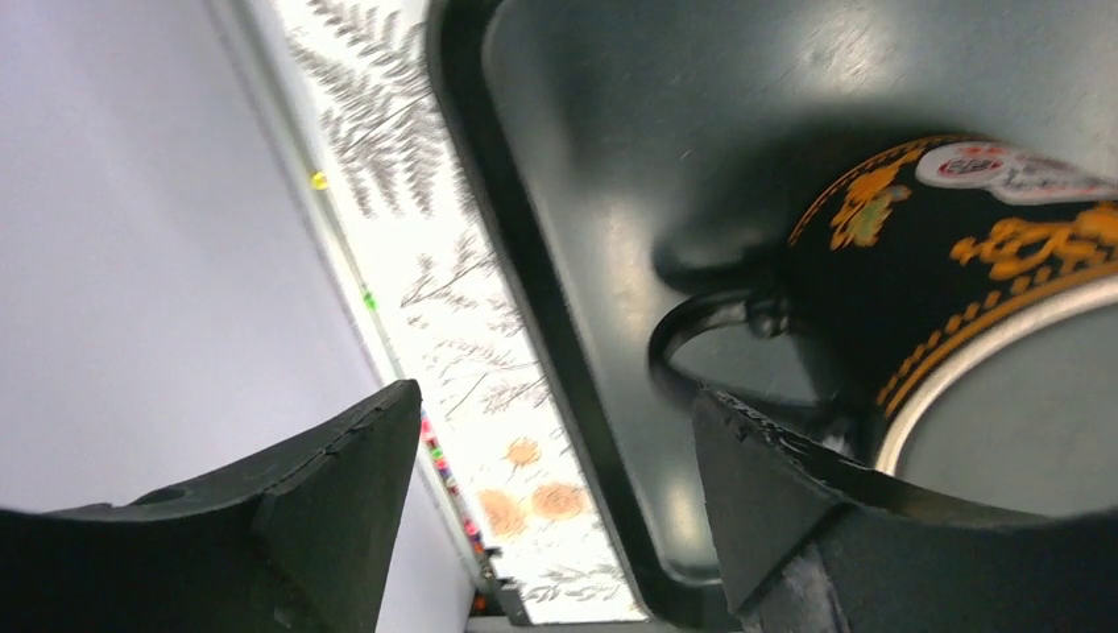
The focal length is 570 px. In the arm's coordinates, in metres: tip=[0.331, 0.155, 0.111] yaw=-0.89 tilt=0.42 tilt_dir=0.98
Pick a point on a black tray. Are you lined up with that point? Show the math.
Black tray: at (658, 119)
Going straight down, the gripper lands at: (588, 259)
Offset right in the image: about 0.025 m
Offset up in the image: about 0.057 m
Image right, in the arm's axes = (cos(yaw), sin(yaw)) = (cos(-0.89), sin(-0.89)) = (0.629, -0.777)
Image up, in the arm's axes = (-sin(yaw), cos(yaw)) = (0.777, 0.629)
Move = offset right * image right + offset up * image up = 0.025 * (0.629, -0.777) + 0.057 * (0.777, 0.629) = (0.060, 0.016) m
New position = tip + move = (0.331, 0.155) + (0.060, 0.016) = (0.391, 0.171) m
Length of the move = sqrt(0.060^2 + 0.016^2) = 0.062 m
Lined up (within 0.02 m)? 0.062 >= 0.02, so no
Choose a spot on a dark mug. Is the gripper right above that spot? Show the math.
Dark mug: at (944, 269)
Going straight down, the gripper lands at: (588, 259)
Offset right in the image: about 0.090 m
Offset up in the image: about 0.036 m
Image right, in the arm's axes = (cos(yaw), sin(yaw)) = (cos(-0.89), sin(-0.89)) = (0.629, -0.777)
Image up, in the arm's axes = (-sin(yaw), cos(yaw)) = (0.777, 0.629)
Move = offset right * image right + offset up * image up = 0.090 * (0.629, -0.777) + 0.036 * (0.777, 0.629) = (0.085, -0.047) m
New position = tip + move = (0.331, 0.155) + (0.085, -0.047) = (0.416, 0.108) m
Length of the move = sqrt(0.085^2 + (-0.047)^2) = 0.097 m
Lined up (within 0.02 m)? 0.097 >= 0.02, so no
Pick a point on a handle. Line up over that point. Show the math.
Handle: at (750, 306)
Going straight down, the gripper lands at: (588, 259)
Offset right in the image: about 0.061 m
Offset up in the image: about -0.001 m
Image right, in the arm's axes = (cos(yaw), sin(yaw)) = (cos(-0.89), sin(-0.89)) = (0.629, -0.777)
Image up, in the arm's axes = (-sin(yaw), cos(yaw)) = (0.777, 0.629)
Move = offset right * image right + offset up * image up = 0.061 * (0.629, -0.777) + (-0.001) * (0.777, 0.629) = (0.038, -0.048) m
New position = tip + move = (0.331, 0.155) + (0.038, -0.048) = (0.369, 0.107) m
Length of the move = sqrt(0.038^2 + (-0.048)^2) = 0.061 m
Already lined up (within 0.02 m)? 0.061 >= 0.02, so no
